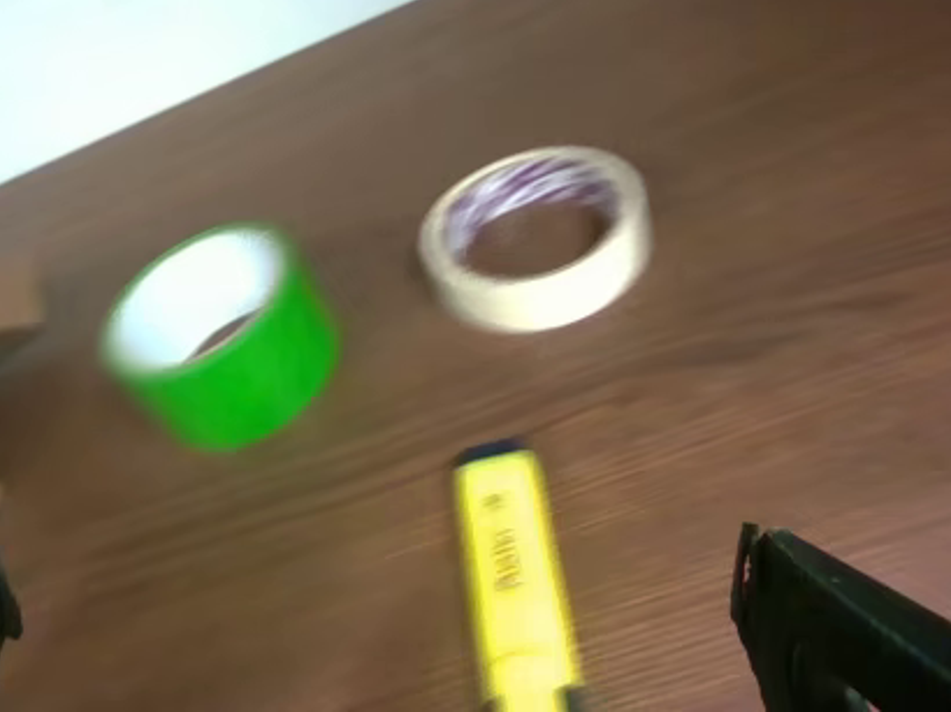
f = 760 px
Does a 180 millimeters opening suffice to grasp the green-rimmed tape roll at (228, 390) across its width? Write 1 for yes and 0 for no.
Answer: 1
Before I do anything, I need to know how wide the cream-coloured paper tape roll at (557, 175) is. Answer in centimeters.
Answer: 9.2 centimeters
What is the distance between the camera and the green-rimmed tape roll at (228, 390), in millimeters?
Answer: 297 millimeters
